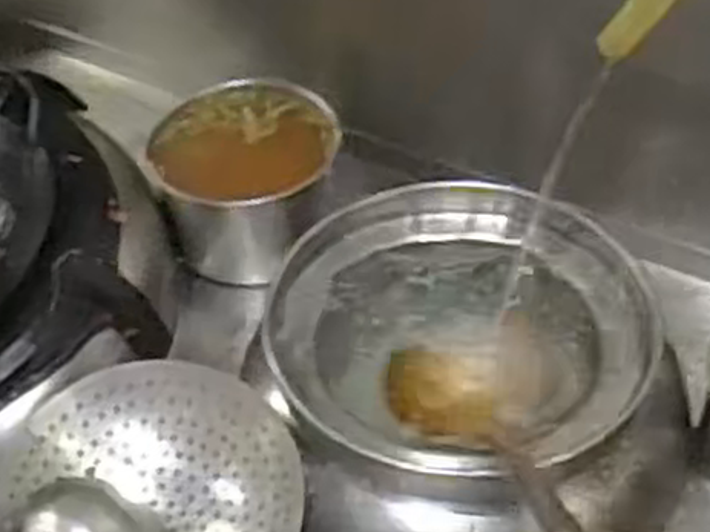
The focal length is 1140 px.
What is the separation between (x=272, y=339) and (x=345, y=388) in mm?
76

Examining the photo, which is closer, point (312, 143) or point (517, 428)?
point (517, 428)

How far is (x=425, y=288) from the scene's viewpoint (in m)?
0.997

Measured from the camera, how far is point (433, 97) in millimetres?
1470

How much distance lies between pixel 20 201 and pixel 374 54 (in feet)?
2.016

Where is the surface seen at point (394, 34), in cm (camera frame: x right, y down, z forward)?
(4.8, -30.1, 151.9)

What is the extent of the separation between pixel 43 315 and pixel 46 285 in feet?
0.102

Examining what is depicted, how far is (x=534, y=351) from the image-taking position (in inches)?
37.45

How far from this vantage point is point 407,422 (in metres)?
0.900

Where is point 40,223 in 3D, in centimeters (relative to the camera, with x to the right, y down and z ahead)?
(-29.6, -4.1, 104.9)

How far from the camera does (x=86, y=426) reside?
3.188 ft

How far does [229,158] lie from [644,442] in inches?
19.34

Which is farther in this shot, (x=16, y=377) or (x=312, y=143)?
(x=312, y=143)

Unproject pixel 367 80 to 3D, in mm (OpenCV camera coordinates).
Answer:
(13, -244, 1531)

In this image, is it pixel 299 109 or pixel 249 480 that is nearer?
pixel 249 480

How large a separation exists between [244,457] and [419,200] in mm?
290

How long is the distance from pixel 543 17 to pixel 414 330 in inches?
21.78

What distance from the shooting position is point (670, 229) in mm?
1216

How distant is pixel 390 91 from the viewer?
151.0 cm

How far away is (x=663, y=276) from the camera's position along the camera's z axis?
1.164m

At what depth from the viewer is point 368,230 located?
106.3 cm
